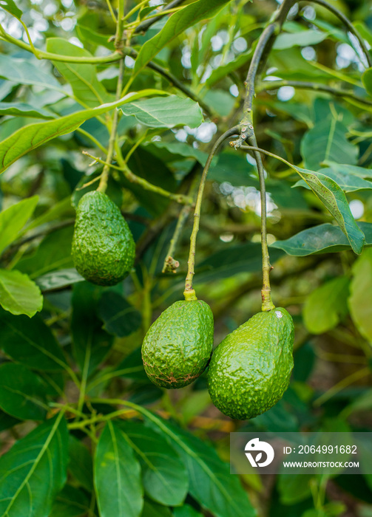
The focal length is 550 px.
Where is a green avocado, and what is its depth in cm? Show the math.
Pixel: (252, 365)
Opposite edges: (227, 415), (283, 309)
Apparent size = √((283 - 227)² + (415 - 309)²) = 120 px
Real size ≈ 10.0 cm
Distance from the camera = focal length · real size / apparent size = 550 · 10.0 / 120 = 45.8 cm
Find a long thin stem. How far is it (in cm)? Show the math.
Pixel: (263, 235)
Opposite edges: (253, 134), (268, 310)
Apparent size = √((268 - 253)² + (310 - 134)²) = 177 px
Real size ≈ 15.5 cm
Distance from the camera = focal length · real size / apparent size = 550 · 15.5 / 177 = 48.2 cm
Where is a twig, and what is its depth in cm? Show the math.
Pixel: (197, 214)
Opposite edges: (185, 298), (228, 130)
Apparent size = √((228 - 185)² + (298 - 130)²) = 173 px
Real size ≈ 15.1 cm
Distance from the camera = focal length · real size / apparent size = 550 · 15.1 / 173 = 48.0 cm
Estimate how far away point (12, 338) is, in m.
0.641
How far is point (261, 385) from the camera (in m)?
0.451
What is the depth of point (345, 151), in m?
0.701
